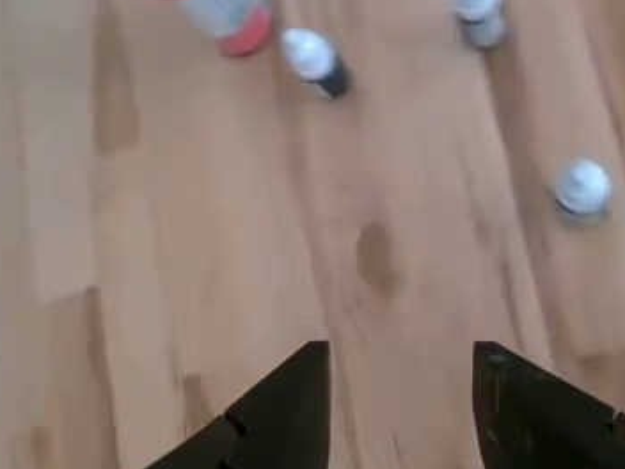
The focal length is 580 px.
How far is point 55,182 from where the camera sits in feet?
1.116

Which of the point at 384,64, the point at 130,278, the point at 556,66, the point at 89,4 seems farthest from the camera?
the point at 89,4

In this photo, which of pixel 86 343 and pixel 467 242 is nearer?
pixel 467 242

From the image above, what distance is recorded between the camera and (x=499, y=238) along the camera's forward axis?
23.7 cm

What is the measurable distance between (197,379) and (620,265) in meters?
0.197

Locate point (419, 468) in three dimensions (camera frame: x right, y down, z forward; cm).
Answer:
(4.5, 9.8, 23.3)

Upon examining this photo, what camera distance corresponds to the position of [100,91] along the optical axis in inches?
13.30

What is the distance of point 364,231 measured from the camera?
26.1cm

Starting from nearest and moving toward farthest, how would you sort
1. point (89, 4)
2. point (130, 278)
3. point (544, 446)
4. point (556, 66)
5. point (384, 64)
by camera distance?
point (544, 446)
point (556, 66)
point (384, 64)
point (130, 278)
point (89, 4)

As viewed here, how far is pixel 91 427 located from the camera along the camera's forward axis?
0.301m

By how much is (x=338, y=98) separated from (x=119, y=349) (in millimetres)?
170

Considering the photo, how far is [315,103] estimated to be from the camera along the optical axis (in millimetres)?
282

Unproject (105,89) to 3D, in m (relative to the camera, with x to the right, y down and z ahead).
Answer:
(-0.116, -0.081, 0.337)

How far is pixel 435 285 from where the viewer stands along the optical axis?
244 millimetres

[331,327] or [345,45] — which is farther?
[345,45]

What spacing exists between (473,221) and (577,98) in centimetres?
6.6

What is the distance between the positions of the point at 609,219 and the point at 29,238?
0.306 meters

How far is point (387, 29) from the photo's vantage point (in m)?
0.273

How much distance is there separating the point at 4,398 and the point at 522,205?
11.61 inches

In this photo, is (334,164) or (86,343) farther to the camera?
(86,343)

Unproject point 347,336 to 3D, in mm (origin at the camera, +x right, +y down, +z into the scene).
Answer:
(16, 46, 256)

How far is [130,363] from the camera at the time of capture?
0.298 metres

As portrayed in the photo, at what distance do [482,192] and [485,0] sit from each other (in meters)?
0.076
